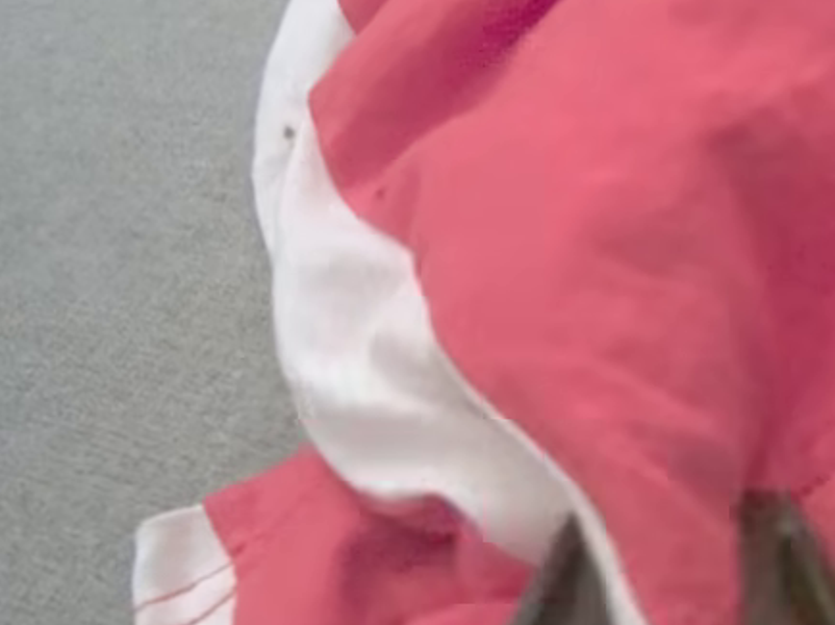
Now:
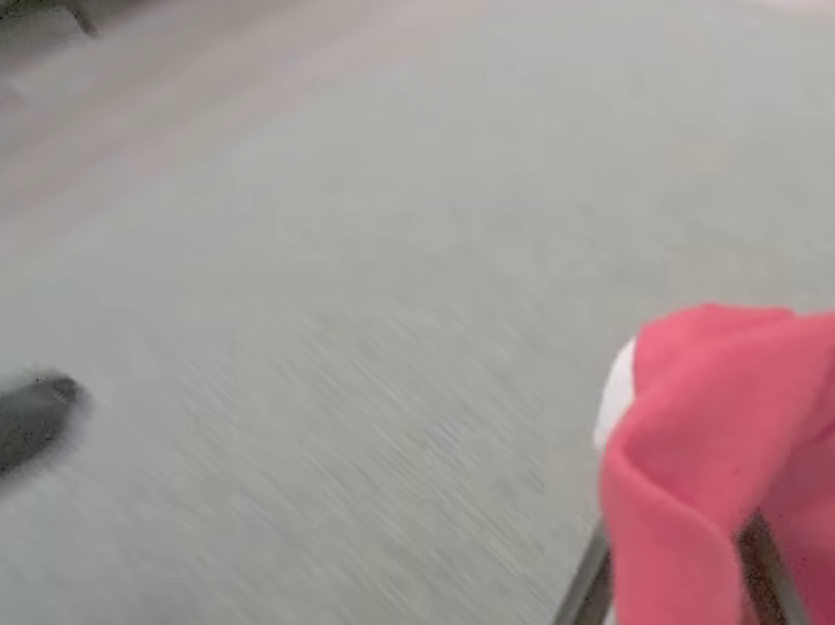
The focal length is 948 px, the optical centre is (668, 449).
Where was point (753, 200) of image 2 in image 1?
out of view
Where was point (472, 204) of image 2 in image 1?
out of view
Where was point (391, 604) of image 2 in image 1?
out of view
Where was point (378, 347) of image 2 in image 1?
out of view
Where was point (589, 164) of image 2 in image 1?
out of view
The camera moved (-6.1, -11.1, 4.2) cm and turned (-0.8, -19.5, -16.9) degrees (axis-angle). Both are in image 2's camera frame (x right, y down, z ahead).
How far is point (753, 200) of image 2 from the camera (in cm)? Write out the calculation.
Match in image 1: out of view, so can't triangulate
Depth by eye: about 27.8 cm
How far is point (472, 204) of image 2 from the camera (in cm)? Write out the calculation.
Match in image 1: out of view, so can't triangulate
Depth by eye: about 30.7 cm
